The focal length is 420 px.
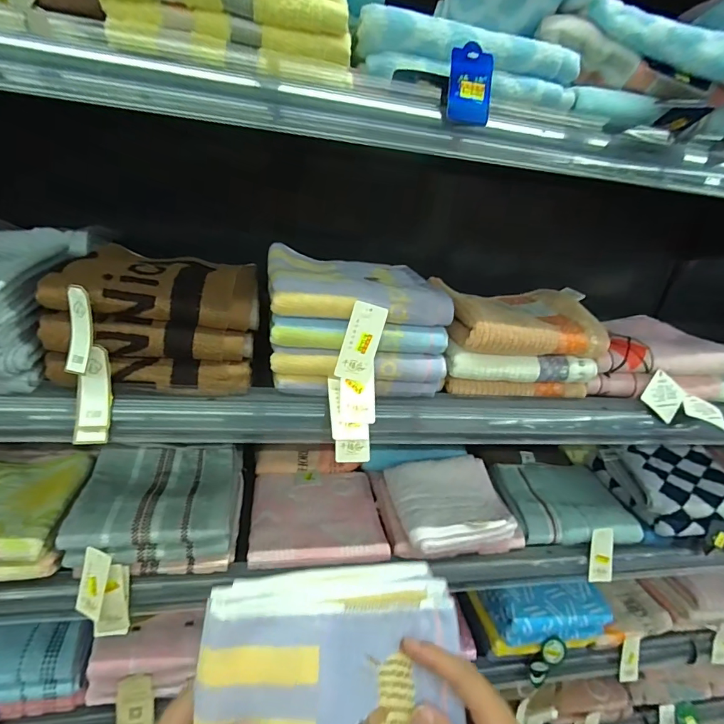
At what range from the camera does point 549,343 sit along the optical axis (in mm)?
476

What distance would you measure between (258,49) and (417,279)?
29.1 centimetres

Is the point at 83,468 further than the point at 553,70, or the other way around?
the point at 83,468

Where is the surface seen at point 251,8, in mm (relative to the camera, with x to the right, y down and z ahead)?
(-81, -258, 305)

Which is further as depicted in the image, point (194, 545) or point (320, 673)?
point (194, 545)

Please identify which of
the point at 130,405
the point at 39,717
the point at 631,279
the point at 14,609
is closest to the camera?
the point at 130,405

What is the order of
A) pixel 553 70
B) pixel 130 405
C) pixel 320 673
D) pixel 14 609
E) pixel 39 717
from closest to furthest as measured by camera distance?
pixel 320 673, pixel 553 70, pixel 130 405, pixel 14 609, pixel 39 717

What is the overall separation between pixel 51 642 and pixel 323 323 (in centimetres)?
56.8

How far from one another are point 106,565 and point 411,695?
0.355 metres

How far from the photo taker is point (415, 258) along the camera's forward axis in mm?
1038

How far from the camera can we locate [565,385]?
52.2 centimetres

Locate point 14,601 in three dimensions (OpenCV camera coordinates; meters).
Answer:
(-0.404, 0.278, 0.489)

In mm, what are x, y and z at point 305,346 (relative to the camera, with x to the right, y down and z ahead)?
(-58, -16, 434)

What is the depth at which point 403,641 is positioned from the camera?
31.3 centimetres

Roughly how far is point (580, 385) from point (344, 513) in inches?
14.42

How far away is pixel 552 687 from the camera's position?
794 millimetres

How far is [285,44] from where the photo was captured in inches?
12.58

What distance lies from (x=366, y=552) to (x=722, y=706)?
1036 mm

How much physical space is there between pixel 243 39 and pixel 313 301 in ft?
0.693

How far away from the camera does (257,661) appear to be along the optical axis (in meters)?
0.289

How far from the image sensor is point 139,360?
1.368 ft

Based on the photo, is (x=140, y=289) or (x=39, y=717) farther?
(x=39, y=717)

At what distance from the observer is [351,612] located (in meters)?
0.315
